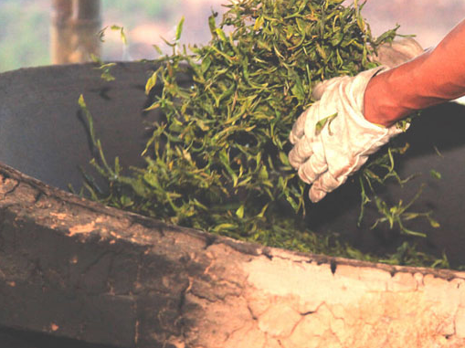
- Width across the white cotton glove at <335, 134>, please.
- 102 mm
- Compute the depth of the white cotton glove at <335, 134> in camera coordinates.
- 1197 mm
